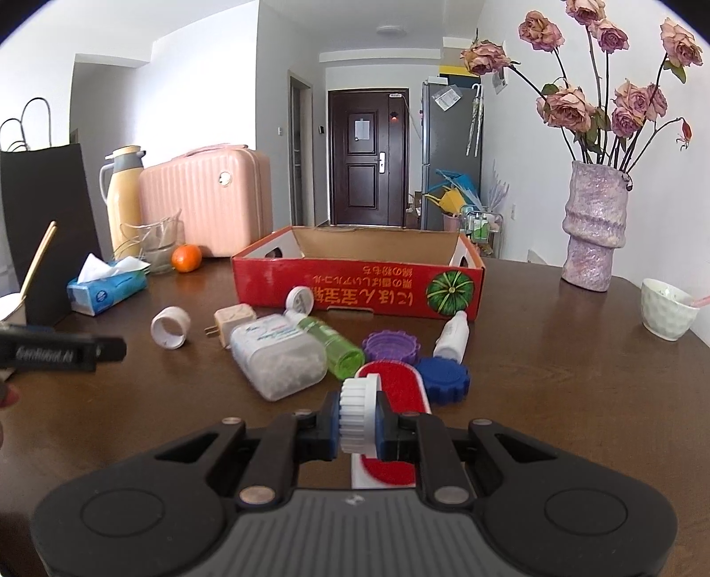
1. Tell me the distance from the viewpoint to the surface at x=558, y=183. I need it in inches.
42.0
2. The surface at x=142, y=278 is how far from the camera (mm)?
522
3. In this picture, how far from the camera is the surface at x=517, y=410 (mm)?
256
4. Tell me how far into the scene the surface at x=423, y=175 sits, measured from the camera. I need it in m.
2.887
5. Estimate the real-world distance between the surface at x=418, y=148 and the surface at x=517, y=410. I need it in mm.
4790
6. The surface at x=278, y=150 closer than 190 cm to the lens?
no
